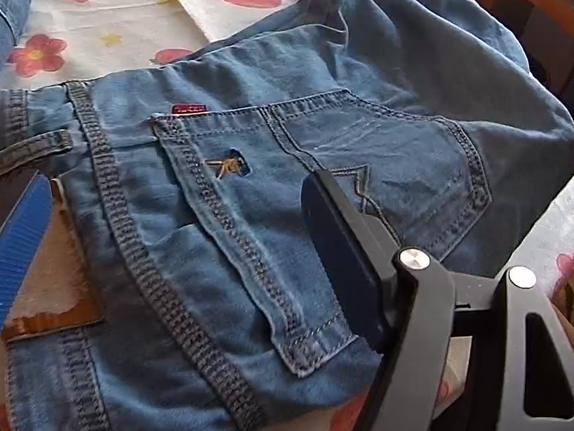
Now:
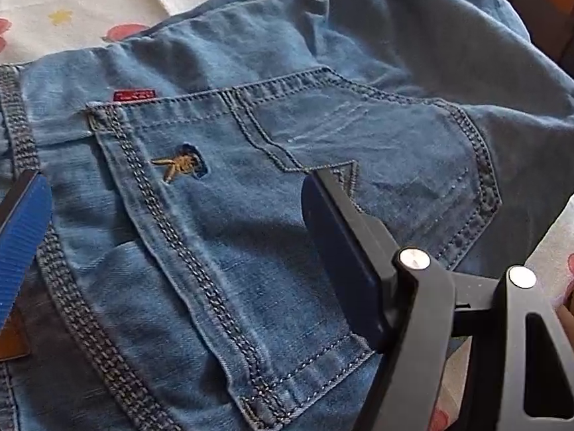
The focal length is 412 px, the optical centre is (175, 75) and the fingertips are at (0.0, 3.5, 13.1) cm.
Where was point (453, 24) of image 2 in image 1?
[456, 52]
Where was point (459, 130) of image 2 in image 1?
[455, 141]
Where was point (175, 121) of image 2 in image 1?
[223, 131]
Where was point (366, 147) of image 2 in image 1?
[377, 154]
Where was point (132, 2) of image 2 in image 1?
[175, 29]
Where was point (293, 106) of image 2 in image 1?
[318, 121]
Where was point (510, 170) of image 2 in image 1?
[499, 173]
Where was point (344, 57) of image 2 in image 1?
[360, 81]
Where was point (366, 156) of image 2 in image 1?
[378, 160]
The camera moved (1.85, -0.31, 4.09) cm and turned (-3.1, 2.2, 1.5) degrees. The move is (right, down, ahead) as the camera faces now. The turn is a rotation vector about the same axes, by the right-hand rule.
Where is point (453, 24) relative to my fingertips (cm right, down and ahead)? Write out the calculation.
Match in image 1: (456, 52)
Lens distortion: too large to triangulate
Estimated depth ≈ 23.1 cm
Right of the camera ≈ 18.8 cm
Down from the camera ≈ -3.5 cm
From the fingertips = (right, down, depth) - fingertips = (18.8, -3.5, 23.1) - (0.0, 3.5, 13.1) = (18.8, -7.0, 10.0) cm
Would closing now pinch that exact spot? no
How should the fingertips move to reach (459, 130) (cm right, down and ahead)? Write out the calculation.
Match in image 1: (455, 141)
Lens distortion: too large to triangulate
Estimated depth ≈ 17.0 cm
Right of the camera ≈ 14.3 cm
Down from the camera ≈ 2.8 cm
From the fingertips = (right, down, depth) - fingertips = (14.3, 2.8, 17.0) - (0.0, 3.5, 13.1) = (14.3, -0.7, 3.9) cm
Would closing now pinch that exact spot? no
